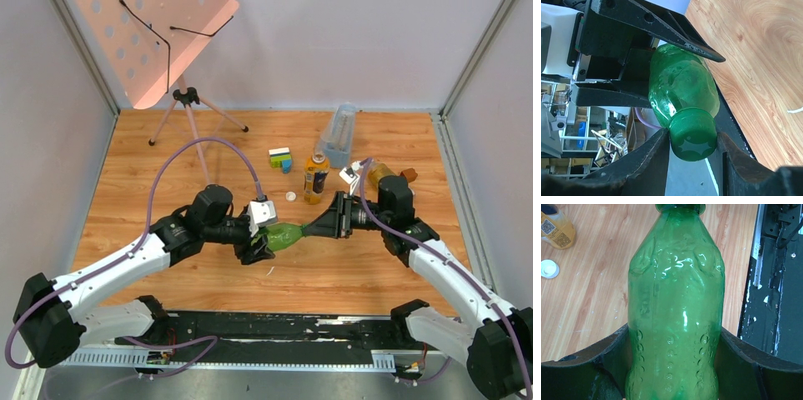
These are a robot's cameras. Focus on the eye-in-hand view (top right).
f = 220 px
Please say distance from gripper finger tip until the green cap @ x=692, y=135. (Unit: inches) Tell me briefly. Measured from the fingertips, the green cap @ x=692, y=135 is 0.8 inches away.
